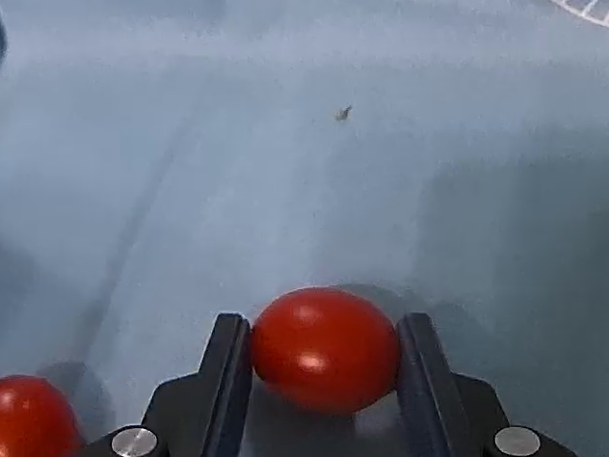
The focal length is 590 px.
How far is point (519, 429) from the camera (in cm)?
8.0
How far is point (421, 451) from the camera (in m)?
0.09
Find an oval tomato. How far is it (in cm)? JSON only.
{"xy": [323, 348], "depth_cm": 10.6}
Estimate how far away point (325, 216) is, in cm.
14.8
